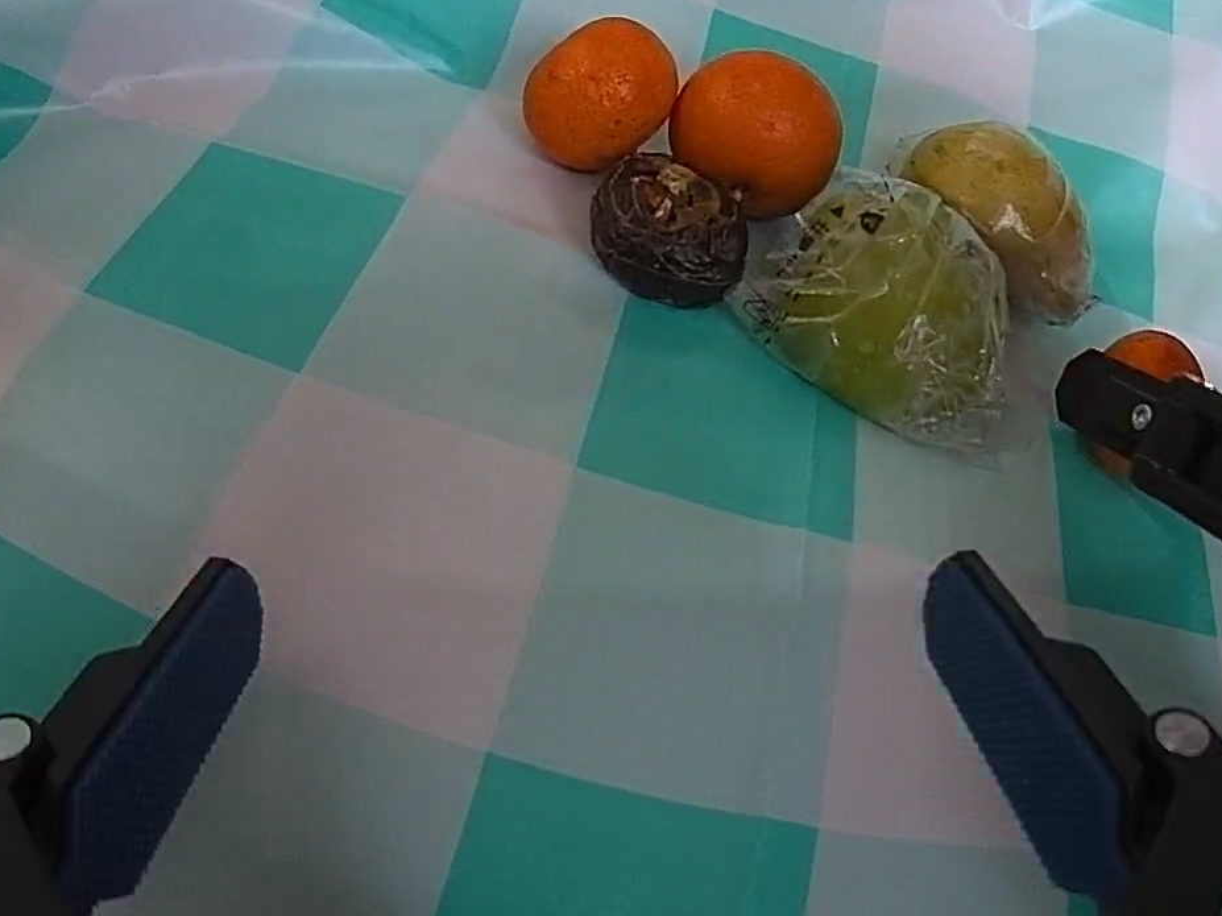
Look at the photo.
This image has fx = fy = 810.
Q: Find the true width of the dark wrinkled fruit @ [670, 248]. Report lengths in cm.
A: Roughly 3.8 cm.
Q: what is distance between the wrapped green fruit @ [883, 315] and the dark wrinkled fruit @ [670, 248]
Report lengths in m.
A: Roughly 0.048 m.
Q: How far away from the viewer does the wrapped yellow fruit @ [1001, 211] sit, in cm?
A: Roughly 17.6 cm.
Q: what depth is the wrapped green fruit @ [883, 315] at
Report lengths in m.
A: Roughly 0.163 m.
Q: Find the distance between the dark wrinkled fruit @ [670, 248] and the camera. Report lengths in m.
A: Roughly 0.175 m.
